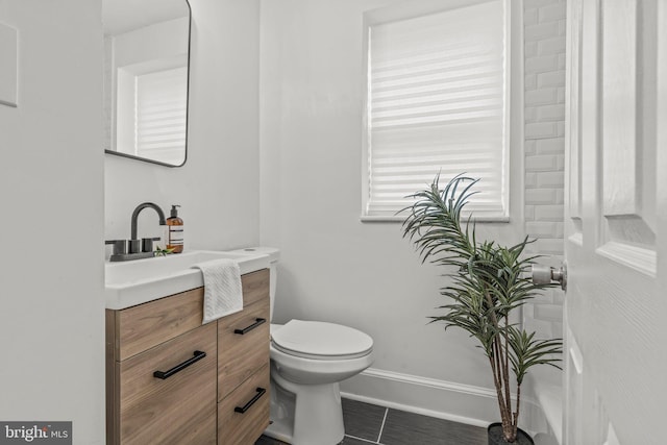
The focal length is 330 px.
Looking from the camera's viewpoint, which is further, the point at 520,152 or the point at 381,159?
the point at 381,159

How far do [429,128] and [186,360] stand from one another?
1.65m

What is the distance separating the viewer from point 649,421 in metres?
0.24

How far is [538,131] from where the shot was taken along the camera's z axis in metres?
1.62

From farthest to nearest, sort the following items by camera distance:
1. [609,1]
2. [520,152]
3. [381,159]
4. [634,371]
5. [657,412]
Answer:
[381,159]
[520,152]
[609,1]
[634,371]
[657,412]

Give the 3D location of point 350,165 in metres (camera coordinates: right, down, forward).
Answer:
(0.10, -0.34, 1.99)

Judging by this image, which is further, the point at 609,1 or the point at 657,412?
the point at 609,1

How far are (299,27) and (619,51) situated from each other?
2.12 meters

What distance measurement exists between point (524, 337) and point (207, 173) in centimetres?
173

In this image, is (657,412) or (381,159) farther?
(381,159)

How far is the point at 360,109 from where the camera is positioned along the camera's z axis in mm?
1955

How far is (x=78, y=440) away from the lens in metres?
0.57

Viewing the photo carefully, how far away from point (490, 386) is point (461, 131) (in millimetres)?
1359

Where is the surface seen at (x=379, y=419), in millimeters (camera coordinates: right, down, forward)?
(245, 1041, 1750)

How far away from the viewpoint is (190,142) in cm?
170

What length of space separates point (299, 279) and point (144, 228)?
0.95 m

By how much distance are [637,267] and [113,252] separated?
149 centimetres

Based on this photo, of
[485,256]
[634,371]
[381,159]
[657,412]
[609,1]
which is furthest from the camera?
[381,159]

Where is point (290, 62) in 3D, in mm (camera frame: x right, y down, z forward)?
(-278, -1033, 2131)

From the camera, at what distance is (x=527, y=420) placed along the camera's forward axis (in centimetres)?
159

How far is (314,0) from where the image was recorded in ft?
6.70

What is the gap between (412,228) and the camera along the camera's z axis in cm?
183

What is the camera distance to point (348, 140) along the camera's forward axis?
1986mm
